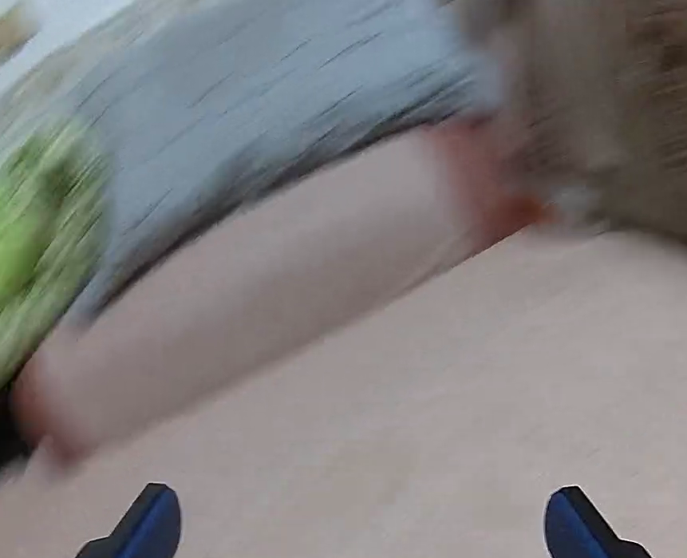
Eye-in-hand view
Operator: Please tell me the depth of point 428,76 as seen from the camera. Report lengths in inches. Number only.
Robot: 25.1
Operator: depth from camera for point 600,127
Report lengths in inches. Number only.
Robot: 18.9
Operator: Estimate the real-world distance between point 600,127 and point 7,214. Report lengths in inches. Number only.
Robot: 30.4
